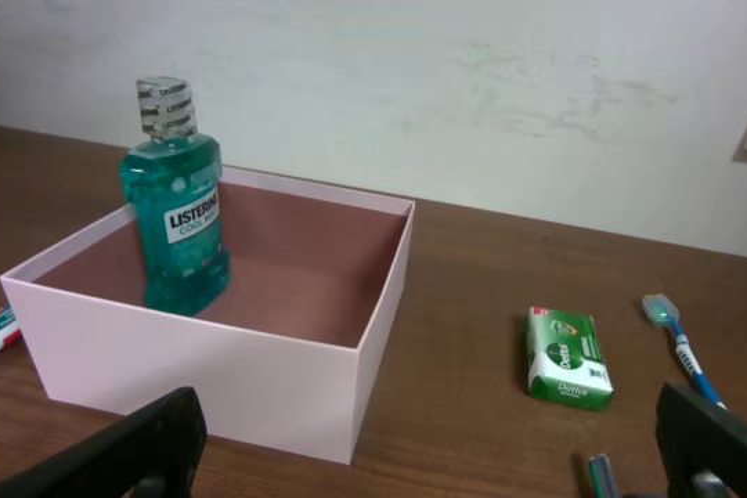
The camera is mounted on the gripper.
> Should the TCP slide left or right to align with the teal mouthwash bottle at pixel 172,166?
Left.
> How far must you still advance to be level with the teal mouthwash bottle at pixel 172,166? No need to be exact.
8 in.
